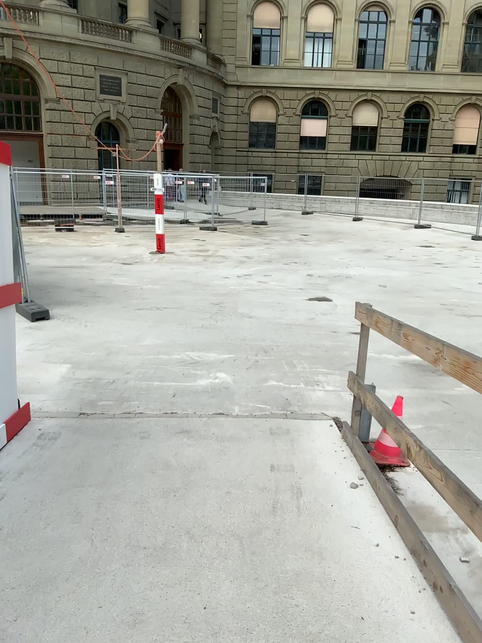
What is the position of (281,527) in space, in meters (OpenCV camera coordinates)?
(0.20, 1.09, 2.80)

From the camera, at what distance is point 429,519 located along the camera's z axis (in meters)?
3.33

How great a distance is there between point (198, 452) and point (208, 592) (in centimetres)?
147

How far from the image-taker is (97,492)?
3.12 meters

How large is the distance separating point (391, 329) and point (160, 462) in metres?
1.73

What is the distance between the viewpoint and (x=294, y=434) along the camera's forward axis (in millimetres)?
4055

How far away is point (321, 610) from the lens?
2197mm

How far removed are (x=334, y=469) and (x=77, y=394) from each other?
249 cm

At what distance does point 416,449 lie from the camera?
254 cm

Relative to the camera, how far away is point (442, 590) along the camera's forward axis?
2.18 m

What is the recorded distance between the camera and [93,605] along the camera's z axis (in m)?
2.19

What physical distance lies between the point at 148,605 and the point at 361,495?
1464mm

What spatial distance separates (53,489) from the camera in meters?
3.15

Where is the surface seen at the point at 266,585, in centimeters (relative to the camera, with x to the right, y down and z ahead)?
(11, 116, 234)

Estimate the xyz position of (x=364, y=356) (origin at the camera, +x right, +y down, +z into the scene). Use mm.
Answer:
(849, 258, 3725)

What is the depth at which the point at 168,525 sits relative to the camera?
2793 millimetres

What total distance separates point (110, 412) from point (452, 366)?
117 inches
